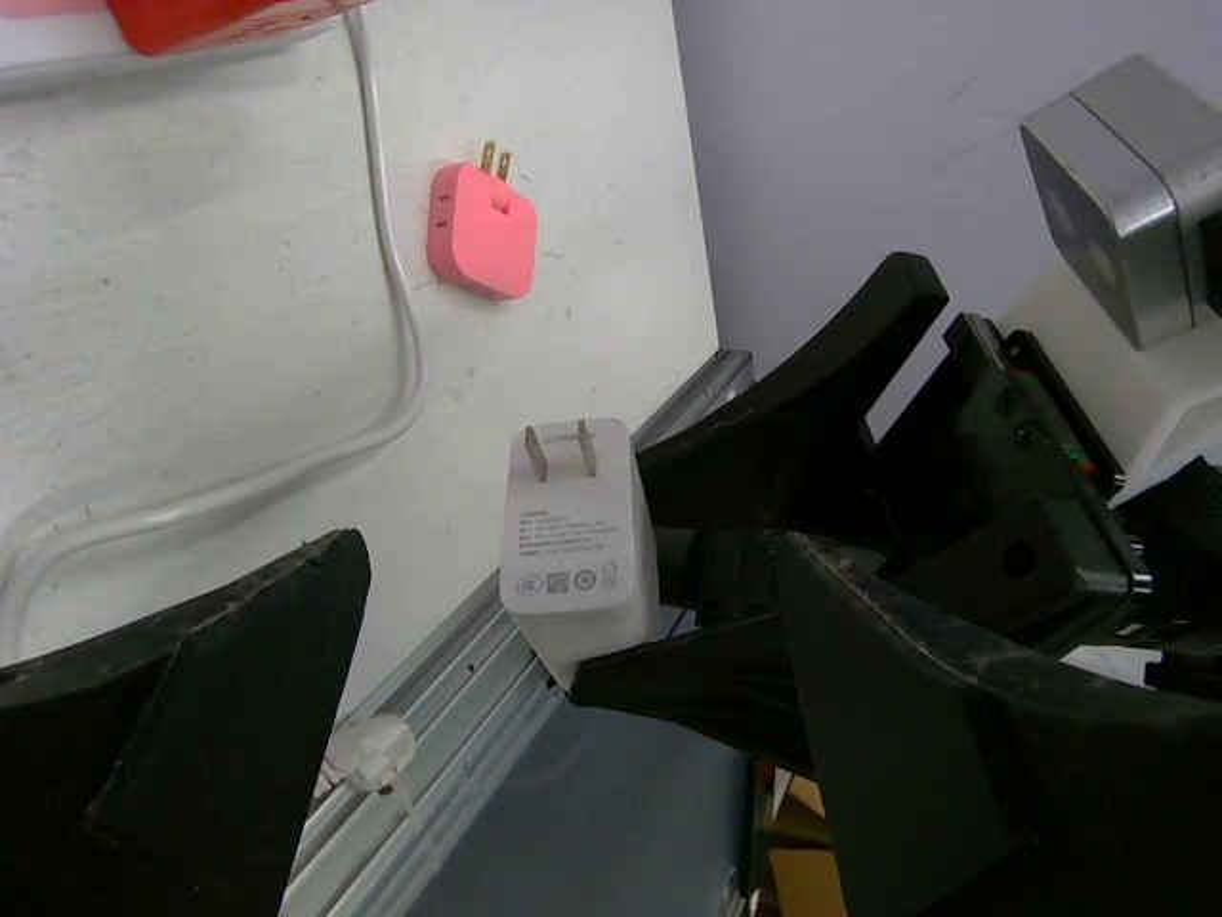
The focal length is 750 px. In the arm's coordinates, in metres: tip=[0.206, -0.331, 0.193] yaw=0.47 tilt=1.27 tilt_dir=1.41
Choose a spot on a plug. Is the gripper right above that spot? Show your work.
Plug: at (579, 554)
Where the gripper would land: (90, 516)
Gap right in the image ≈ 0.024 m
Gap up in the image ≈ -0.004 m
Image right, in the arm's axes = (cos(yaw), sin(yaw)) = (cos(0.47), sin(0.47)) = (0.892, 0.453)
Image up, in the arm's axes = (-sin(yaw), cos(yaw)) = (-0.453, 0.892)
Move = gap right * image right + gap up * image up = 0.024 * (0.892, 0.453) + (-0.004) * (-0.453, 0.892) = (0.023, 0.007) m
New position = tip + move = (0.206, -0.331) + (0.023, 0.007) = (0.229, -0.324) m
Length of the move = sqrt(0.023^2 + 0.007^2) = 0.024 m
Lined up (within 0.02 m)? 0.024 >= 0.02, so no
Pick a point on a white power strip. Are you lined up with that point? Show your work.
White power strip: at (73, 46)
Where the gripper would land: (90, 516)
Gap right in the image ≈ -0.022 m
Gap up in the image ≈ 0.126 m
Image right, in the arm's axes = (cos(yaw), sin(yaw)) = (cos(0.47), sin(0.47)) = (0.892, 0.453)
Image up, in the arm's axes = (-sin(yaw), cos(yaw)) = (-0.453, 0.892)
Move = gap right * image right + gap up * image up = -0.022 * (0.892, 0.453) + 0.126 * (-0.453, 0.892) = (-0.077, 0.102) m
New position = tip + move = (0.206, -0.331) + (-0.077, 0.102) = (0.129, -0.229) m
Length of the move = sqrt((-0.077)^2 + 0.102^2) = 0.128 m
Lined up (within 0.02 m)? 0.128 >= 0.02, so no
